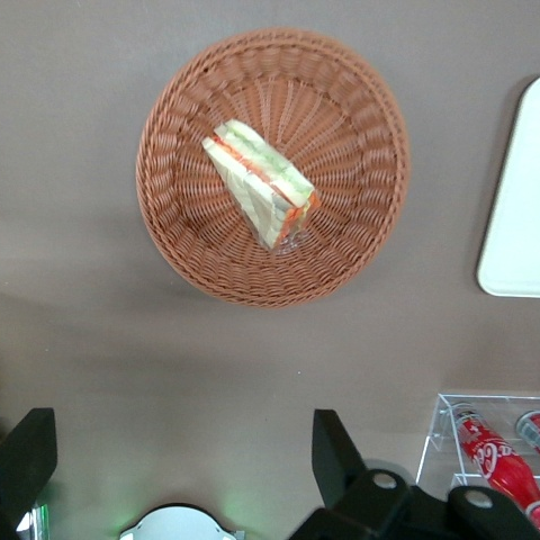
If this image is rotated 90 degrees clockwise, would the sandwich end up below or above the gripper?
below
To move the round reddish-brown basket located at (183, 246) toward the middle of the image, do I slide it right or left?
right
